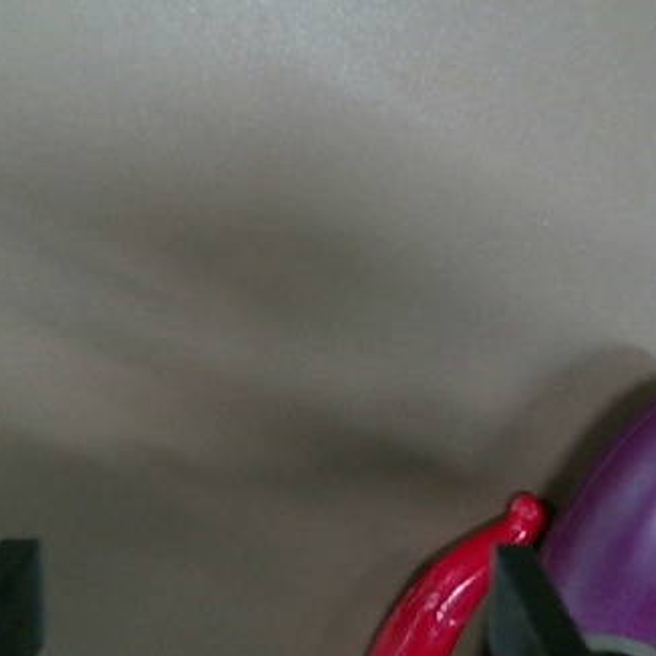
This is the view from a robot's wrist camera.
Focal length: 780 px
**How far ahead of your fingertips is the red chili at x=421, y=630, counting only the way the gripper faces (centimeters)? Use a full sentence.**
The approach-axis offset between the TCP and the red chili at x=421, y=630 is 6.3 cm.

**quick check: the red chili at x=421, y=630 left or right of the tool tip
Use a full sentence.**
Measured against the claw, the red chili at x=421, y=630 lies right.

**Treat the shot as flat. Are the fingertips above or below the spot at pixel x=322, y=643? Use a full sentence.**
The fingertips appear above the spot at pixel x=322, y=643 in the shot.

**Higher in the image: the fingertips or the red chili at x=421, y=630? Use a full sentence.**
In the image, the fingertips appear higher than the red chili at x=421, y=630.

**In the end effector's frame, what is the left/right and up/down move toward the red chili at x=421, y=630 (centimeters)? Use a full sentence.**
Aligning the claw with the red chili at x=421, y=630 in the gripper's own frame takes 4.1 cm right and 5.2 cm down.

